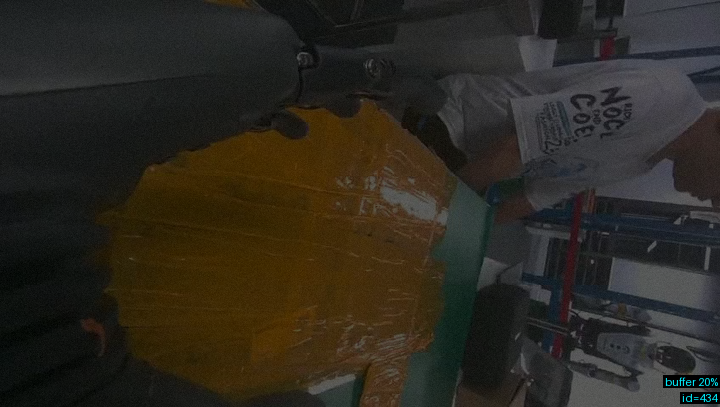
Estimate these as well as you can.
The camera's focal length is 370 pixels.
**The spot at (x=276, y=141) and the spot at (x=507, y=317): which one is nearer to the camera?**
The spot at (x=276, y=141).

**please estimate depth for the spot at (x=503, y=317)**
0.856 meters.

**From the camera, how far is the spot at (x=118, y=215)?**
0.210 meters.

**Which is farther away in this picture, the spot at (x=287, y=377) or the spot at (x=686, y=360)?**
The spot at (x=686, y=360).

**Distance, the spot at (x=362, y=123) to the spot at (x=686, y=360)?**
3.466 meters.

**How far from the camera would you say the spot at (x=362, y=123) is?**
0.398 meters.

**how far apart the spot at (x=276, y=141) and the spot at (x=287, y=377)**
0.224 meters.

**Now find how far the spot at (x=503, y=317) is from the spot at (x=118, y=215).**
0.841 meters.

